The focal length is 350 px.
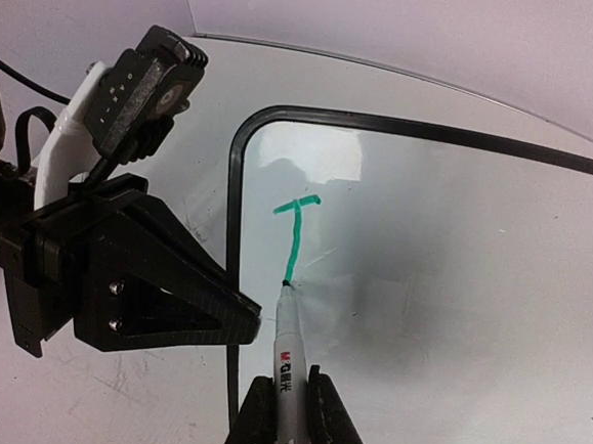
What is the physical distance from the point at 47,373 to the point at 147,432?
120 mm

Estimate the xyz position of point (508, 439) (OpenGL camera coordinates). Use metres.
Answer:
(0.127, -0.130, -0.157)

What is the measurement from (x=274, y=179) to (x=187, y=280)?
2.16 inches

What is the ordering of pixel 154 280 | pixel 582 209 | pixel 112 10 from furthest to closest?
pixel 112 10 > pixel 154 280 > pixel 582 209

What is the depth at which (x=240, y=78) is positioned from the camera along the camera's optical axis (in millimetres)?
502

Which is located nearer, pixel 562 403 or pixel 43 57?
pixel 562 403

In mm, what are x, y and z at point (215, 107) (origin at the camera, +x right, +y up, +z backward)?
(-111, 157, -460)

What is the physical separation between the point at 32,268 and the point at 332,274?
0.116 meters

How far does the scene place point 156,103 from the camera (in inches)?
4.63

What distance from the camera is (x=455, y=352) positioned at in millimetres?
138

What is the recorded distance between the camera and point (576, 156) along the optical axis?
0.096 meters

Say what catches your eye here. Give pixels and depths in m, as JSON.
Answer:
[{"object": "marker", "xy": [287, 351], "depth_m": 0.101}, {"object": "whiteboard", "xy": [461, 275], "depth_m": 0.123}]

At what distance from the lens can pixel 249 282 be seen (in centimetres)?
14.4

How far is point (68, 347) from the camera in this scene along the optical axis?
26.9 centimetres

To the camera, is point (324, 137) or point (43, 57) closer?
point (324, 137)

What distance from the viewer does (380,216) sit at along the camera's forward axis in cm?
12.1

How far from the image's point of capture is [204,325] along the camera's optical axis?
149 millimetres
